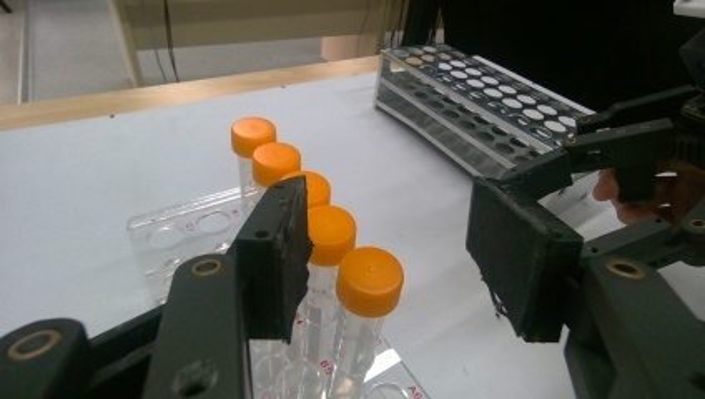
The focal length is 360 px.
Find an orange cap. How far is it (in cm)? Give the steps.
Position in the image: (371, 273)
Opposite edges: (363, 316), (376, 248)
Apparent size = sqrt((376 - 363)^2 + (316 - 248)^2) = 69 px
True size ≈ 2.2 cm
Depth = focal length * true size / apparent size = 360 * 2.2 / 69 = 11.5 cm
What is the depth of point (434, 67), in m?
0.391
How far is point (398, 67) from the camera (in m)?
0.431
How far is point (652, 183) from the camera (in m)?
0.196
